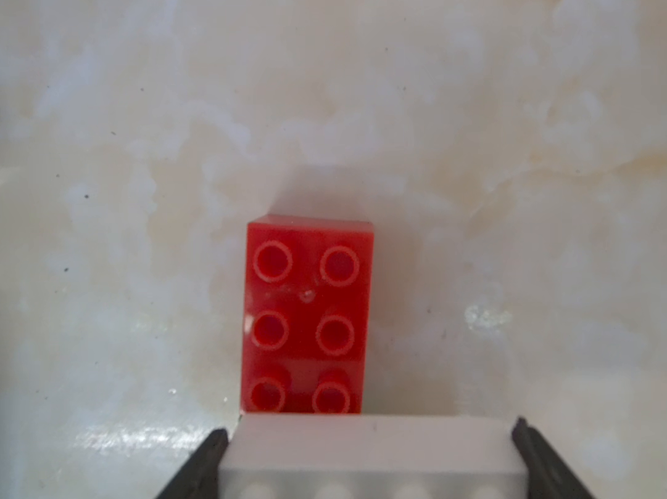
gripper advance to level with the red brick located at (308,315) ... 0.8 inches
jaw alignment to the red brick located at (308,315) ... 0.6 inches to the left / 0.9 inches up
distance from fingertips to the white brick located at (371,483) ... 0.9 inches
